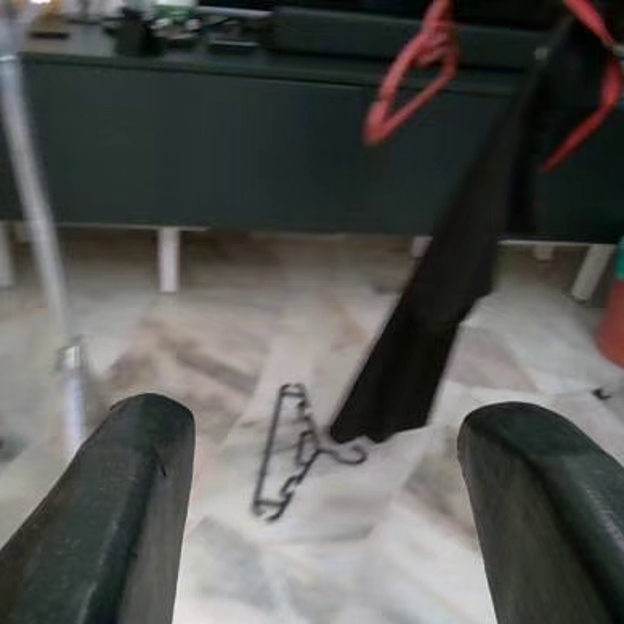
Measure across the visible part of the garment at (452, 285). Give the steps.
Physical size ~ 64.2 cm
Opposite edges: (364, 435), (600, 36)
Size in the image = sqrt((600 - 364)**2 + (435 - 36)**2) = 464 px
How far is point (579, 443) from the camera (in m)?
0.081
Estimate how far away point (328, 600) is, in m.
0.938
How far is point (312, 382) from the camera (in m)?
1.325
